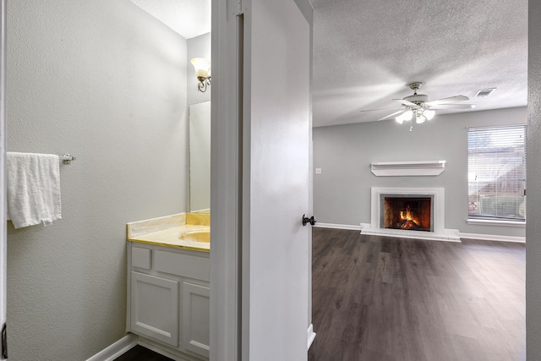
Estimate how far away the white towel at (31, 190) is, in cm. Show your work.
Edges: (33, 153), (33, 225)
Real span ≈ 36.3 cm
Span in the image = 225 - 153 = 72 px
Focal length ≈ 250 px
Distance from the camera = focal length · real span / span in the image = 250 · 36.3 / 72 = 126.0 cm
